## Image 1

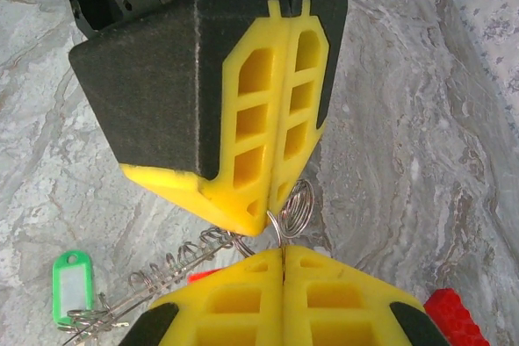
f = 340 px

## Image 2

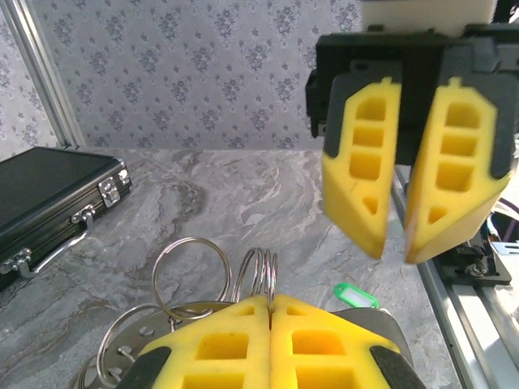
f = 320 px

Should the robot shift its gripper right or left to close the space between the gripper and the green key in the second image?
right
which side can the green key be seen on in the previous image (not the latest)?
left
